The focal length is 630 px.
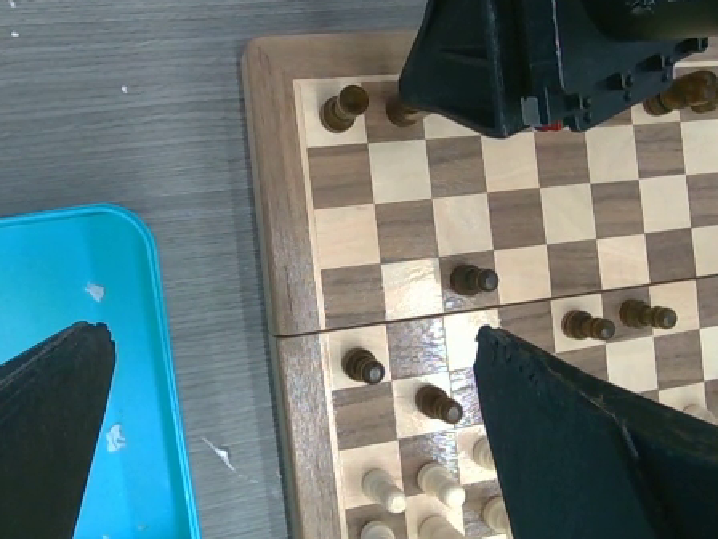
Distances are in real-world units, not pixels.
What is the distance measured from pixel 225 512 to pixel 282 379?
0.080 metres

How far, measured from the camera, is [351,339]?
30.7cm

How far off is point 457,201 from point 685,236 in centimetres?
13.8

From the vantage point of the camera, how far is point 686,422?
93 millimetres

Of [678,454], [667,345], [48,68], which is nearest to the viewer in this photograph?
[678,454]

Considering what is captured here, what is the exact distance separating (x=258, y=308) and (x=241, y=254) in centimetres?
2.9

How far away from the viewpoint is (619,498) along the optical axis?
0.088 meters

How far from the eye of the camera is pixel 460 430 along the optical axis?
0.325 metres

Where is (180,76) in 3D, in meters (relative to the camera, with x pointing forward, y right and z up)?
(0.305, -0.089, 0.096)

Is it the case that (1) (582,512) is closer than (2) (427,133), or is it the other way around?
(1) (582,512)

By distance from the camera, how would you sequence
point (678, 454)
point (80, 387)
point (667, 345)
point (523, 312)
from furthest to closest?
point (667, 345) > point (523, 312) > point (80, 387) > point (678, 454)

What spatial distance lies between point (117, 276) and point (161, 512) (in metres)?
0.118

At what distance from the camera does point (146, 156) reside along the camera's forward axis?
0.988 ft

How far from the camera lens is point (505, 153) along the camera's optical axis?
33.1cm

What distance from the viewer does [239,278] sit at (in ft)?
1.036

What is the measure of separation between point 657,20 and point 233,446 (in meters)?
0.257

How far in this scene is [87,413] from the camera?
0.418ft

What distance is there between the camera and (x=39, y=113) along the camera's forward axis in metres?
0.286

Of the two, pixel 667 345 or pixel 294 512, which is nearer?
pixel 294 512

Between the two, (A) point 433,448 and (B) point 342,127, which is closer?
(B) point 342,127

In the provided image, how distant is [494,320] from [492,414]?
0.193 m

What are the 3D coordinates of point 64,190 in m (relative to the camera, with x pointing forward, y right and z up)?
(0.290, -0.141, 0.038)

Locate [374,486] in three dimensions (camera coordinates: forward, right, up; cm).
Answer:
(30.7, 0.7, -10.5)
